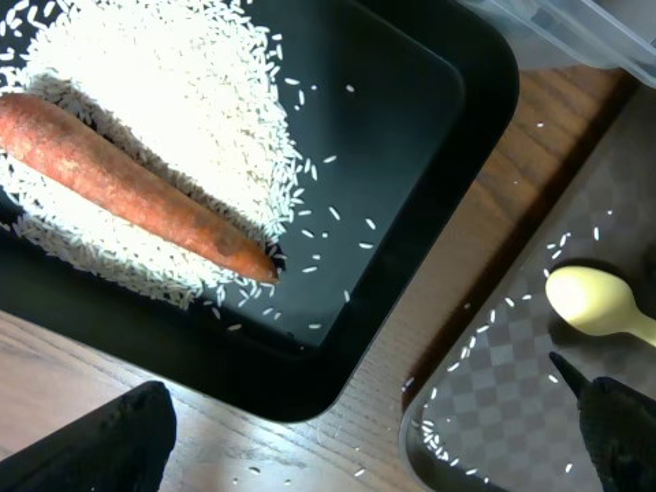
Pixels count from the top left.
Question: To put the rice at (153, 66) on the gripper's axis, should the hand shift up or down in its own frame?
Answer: It's up.

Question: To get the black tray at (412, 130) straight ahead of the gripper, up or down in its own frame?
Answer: Go up.

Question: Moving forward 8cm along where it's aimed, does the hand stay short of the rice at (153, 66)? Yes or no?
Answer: yes

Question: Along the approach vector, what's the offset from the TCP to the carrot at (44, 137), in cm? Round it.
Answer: 10cm along the approach axis.

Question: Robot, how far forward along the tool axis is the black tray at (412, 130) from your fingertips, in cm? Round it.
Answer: 14cm from the fingertips.

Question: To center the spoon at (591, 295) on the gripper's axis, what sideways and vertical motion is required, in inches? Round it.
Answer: It's 5in right and 2in down.

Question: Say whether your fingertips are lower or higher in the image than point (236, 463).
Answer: In the image, the fingertips appear higher than point (236, 463).

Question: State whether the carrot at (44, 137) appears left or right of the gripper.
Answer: Left!

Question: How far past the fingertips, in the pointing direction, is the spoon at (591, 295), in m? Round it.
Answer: Looks like 0.13m.

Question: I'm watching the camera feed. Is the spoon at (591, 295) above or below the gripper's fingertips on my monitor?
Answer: In the image, the spoon at (591, 295) is above the gripper's fingertips.

